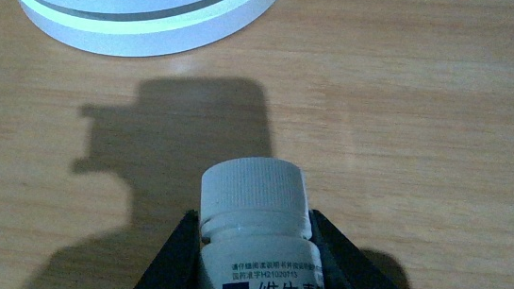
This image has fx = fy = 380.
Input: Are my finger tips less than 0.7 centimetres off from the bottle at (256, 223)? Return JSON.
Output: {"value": false}
